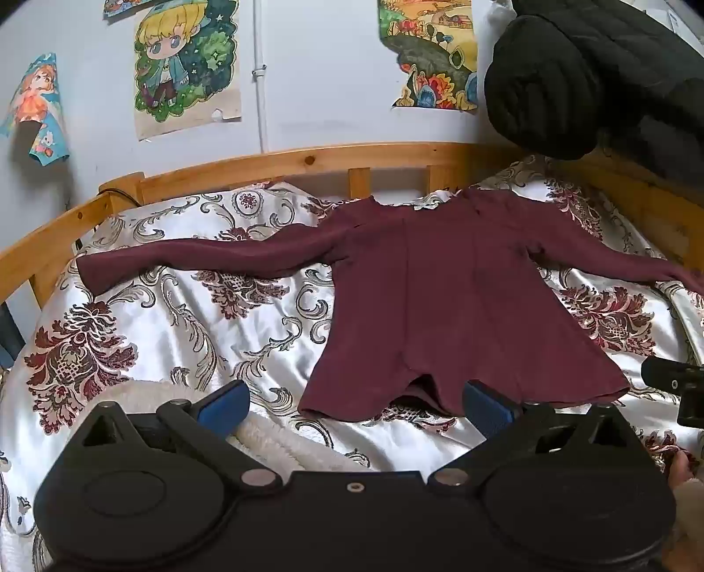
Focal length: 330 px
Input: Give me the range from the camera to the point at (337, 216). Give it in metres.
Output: 0.643m from the camera.
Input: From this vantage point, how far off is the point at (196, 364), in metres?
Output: About 0.317m.
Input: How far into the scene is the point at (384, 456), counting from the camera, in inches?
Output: The camera is 10.0in from the point at (384, 456).
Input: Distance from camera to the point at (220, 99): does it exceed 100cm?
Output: Nope
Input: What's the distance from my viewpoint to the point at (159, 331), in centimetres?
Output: The depth is 33.9cm.
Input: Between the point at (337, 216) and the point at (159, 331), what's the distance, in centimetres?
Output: roughly 41.8cm
